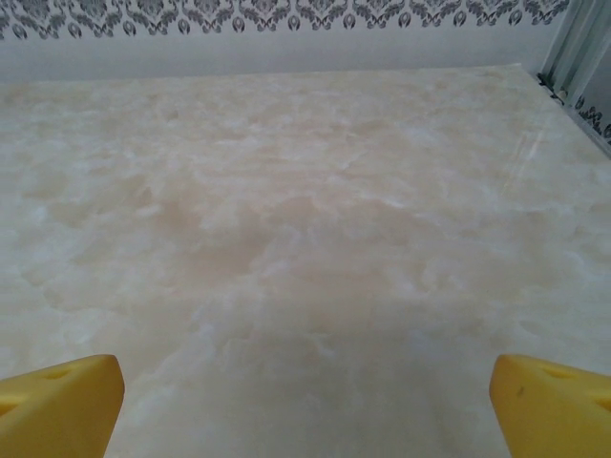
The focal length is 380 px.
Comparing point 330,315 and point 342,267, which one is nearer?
point 330,315

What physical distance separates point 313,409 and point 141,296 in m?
0.12

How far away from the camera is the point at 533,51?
1.395ft

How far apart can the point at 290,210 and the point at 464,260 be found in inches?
4.70

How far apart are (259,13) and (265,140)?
0.17 metres

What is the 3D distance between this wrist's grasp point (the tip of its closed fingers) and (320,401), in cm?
9.7

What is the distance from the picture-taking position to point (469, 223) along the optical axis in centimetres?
25.5

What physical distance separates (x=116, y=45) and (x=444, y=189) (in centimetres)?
38.5

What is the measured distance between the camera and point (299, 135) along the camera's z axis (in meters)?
0.33

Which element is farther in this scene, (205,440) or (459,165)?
(459,165)

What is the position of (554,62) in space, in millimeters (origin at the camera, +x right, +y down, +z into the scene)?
(284, -195, 425)

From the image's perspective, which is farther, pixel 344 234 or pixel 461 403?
pixel 344 234

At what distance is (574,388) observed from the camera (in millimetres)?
72

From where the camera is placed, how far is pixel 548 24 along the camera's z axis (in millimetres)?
409

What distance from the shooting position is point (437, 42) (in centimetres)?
41.9

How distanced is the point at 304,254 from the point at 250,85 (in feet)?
0.78

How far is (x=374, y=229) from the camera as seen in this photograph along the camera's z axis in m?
0.25

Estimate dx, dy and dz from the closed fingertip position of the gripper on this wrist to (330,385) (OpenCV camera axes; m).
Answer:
(0.012, 0.040, 0.090)

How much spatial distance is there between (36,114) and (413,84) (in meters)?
0.38

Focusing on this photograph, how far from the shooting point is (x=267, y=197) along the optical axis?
0.28 meters

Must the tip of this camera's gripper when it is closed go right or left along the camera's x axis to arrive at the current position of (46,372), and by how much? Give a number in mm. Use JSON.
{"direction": "left", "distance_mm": 57}

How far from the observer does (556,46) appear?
42.0 cm

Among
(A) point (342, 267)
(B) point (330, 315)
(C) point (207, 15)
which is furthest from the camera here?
(C) point (207, 15)

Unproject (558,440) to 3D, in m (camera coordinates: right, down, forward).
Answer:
(0.049, 0.040, 0.071)

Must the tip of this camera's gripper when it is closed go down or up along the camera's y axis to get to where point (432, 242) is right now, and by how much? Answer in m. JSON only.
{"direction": "up", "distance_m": 0.029}

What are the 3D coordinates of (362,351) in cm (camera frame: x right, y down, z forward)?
(2.9, 6.2, 19.5)

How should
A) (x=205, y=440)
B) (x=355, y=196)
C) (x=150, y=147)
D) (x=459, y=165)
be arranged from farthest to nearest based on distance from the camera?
(x=150, y=147) > (x=459, y=165) > (x=355, y=196) > (x=205, y=440)
